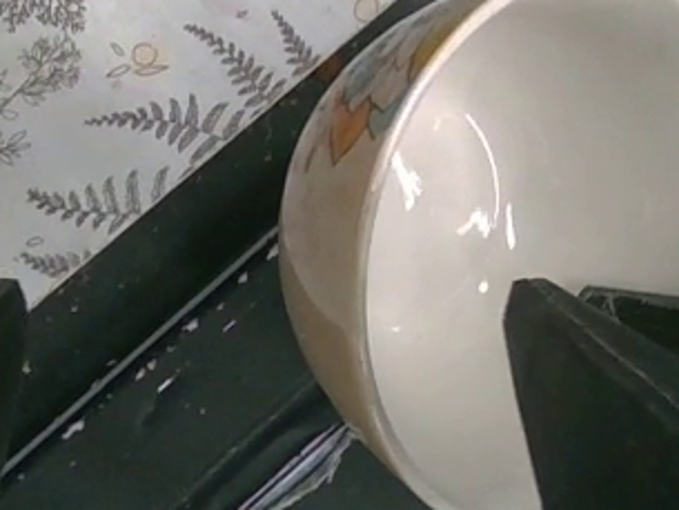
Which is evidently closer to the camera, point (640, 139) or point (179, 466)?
point (640, 139)

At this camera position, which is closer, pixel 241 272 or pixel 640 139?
pixel 640 139

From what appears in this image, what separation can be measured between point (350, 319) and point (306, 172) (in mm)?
35

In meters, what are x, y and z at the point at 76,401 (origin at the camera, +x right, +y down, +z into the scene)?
(-0.086, 0.047, 0.313)

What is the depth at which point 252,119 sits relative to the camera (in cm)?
30.5

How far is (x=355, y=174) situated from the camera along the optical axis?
16.6 centimetres

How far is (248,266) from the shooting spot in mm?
315

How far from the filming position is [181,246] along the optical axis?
0.311 meters

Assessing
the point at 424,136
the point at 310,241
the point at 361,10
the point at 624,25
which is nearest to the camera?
the point at 310,241

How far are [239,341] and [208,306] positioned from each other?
1.6cm

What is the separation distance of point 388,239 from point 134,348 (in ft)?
0.401

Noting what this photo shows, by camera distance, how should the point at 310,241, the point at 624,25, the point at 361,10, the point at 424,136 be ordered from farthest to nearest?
the point at 361,10 → the point at 424,136 → the point at 624,25 → the point at 310,241

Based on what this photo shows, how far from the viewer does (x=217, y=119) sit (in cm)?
30.3

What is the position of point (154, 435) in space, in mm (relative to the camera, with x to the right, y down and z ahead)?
(-61, 59, 317)

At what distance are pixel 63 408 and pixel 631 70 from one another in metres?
0.205

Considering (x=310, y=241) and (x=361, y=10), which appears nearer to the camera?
(x=310, y=241)

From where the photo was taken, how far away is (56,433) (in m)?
0.311

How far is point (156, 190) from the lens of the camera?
0.992 ft

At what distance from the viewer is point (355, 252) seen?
161mm

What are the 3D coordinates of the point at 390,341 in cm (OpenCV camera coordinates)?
(1.1, 2.0, 22.7)

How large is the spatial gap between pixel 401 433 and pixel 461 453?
1.5 centimetres

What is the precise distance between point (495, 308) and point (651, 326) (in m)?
0.037

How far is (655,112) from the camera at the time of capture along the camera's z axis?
219 millimetres
